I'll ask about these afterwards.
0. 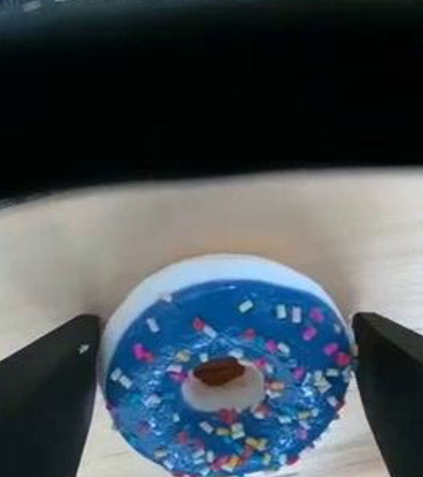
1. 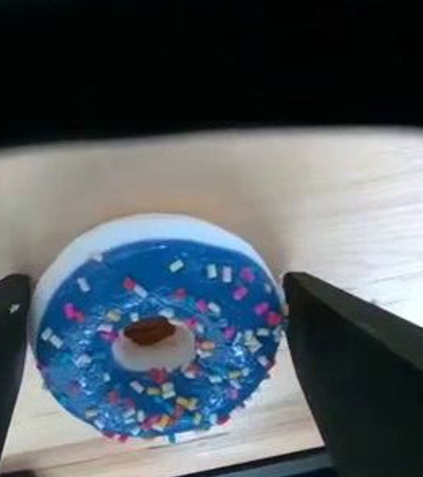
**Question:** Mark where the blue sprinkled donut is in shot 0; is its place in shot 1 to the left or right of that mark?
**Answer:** Left.

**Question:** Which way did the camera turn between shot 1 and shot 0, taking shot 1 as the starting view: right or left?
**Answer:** Left.

